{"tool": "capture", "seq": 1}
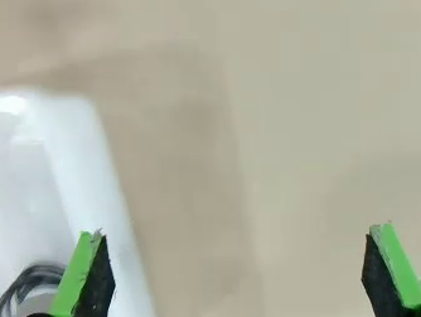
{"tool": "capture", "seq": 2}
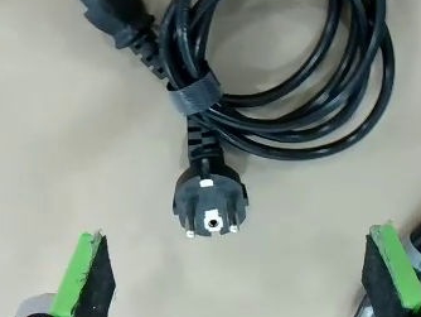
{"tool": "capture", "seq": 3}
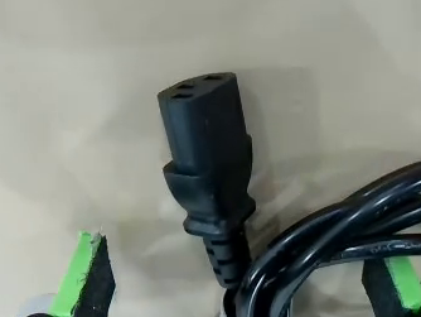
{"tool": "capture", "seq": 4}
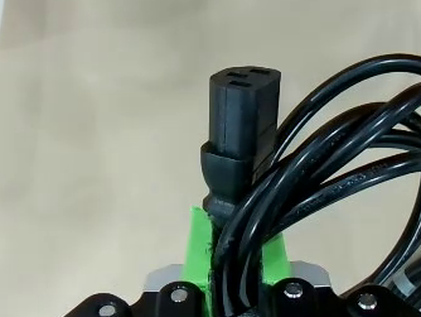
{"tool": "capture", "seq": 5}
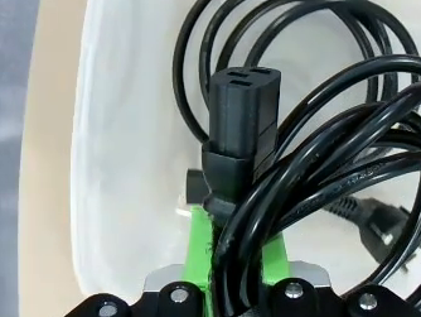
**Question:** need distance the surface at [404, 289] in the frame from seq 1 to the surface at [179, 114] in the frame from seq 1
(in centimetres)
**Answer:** 29.5 centimetres

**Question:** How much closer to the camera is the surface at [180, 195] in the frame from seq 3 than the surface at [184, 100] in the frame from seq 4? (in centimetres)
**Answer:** 16.7 centimetres

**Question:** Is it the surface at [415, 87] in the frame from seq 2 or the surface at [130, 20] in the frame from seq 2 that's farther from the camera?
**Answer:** the surface at [415, 87] in the frame from seq 2

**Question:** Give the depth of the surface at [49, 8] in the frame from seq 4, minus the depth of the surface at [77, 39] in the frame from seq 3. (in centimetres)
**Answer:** 14.4 centimetres

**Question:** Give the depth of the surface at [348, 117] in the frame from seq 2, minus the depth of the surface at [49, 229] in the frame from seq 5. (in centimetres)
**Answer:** -10.1 centimetres

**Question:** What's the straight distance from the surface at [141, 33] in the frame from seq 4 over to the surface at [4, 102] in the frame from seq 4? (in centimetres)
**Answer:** 10.7 centimetres

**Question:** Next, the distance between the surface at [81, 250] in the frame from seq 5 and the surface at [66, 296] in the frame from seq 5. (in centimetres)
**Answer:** 16.4 centimetres

